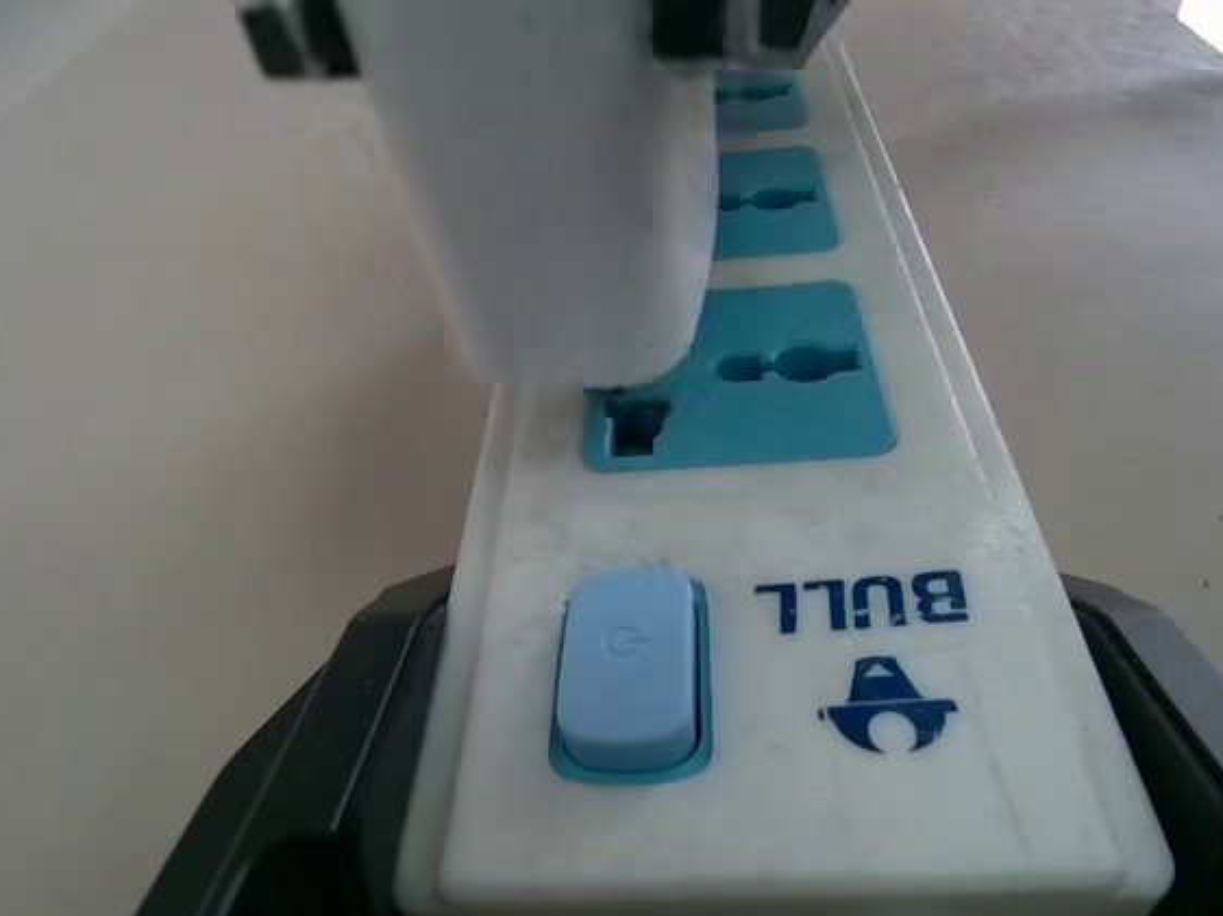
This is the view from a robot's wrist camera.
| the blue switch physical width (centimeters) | 1 |
